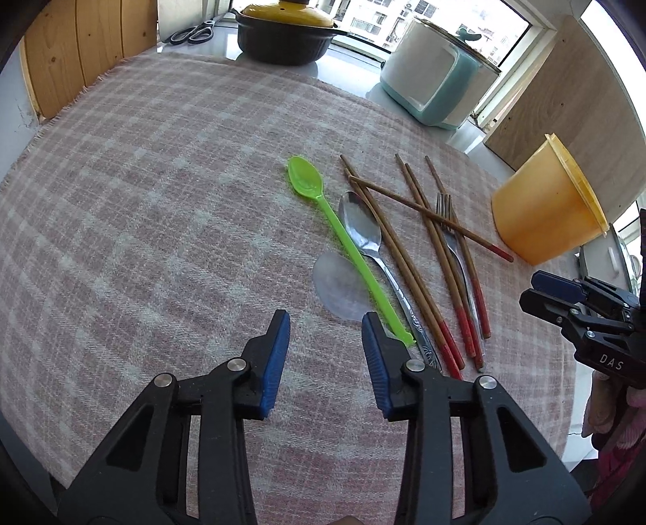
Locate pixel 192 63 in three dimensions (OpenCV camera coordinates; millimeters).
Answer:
(-192, -281, 243)

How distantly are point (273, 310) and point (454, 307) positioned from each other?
15.4 cm

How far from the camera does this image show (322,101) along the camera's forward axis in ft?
0.867

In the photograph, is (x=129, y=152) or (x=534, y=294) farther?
(x=129, y=152)

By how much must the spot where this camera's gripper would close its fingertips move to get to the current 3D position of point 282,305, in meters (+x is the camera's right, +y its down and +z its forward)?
(-0.026, -0.002, 0.025)

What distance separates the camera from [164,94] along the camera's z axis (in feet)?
0.667

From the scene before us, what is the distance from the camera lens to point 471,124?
1.389ft

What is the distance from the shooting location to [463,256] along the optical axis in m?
0.225

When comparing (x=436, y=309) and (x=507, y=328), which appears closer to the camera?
(x=436, y=309)

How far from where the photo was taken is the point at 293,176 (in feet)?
0.630

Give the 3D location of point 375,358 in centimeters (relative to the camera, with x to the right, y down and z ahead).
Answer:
(1.9, 3.7, 8.3)

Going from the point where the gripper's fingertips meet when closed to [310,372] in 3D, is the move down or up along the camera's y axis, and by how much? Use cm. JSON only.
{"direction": "down", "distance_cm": 3.8}

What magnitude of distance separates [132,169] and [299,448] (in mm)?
248

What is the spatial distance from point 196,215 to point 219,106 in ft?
0.466

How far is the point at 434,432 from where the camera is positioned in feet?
0.149

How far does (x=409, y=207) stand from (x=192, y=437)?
25.5 centimetres

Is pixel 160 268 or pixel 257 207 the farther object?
pixel 257 207

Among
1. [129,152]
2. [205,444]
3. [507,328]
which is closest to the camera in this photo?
[205,444]

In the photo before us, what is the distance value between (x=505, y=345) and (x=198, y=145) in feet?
1.185

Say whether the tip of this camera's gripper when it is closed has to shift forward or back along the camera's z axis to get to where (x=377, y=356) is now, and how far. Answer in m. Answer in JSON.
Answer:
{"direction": "back", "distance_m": 0.049}

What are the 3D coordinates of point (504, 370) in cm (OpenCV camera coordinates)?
(18.6, 11.9, 18.5)

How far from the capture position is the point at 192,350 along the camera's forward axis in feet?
0.416

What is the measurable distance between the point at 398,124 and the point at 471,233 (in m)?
0.176

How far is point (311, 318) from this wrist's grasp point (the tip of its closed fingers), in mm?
29

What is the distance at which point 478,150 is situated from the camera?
367 mm

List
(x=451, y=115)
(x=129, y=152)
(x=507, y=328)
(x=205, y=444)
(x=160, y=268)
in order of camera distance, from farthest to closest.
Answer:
(x=451, y=115)
(x=507, y=328)
(x=129, y=152)
(x=160, y=268)
(x=205, y=444)

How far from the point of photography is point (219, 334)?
0.447 ft
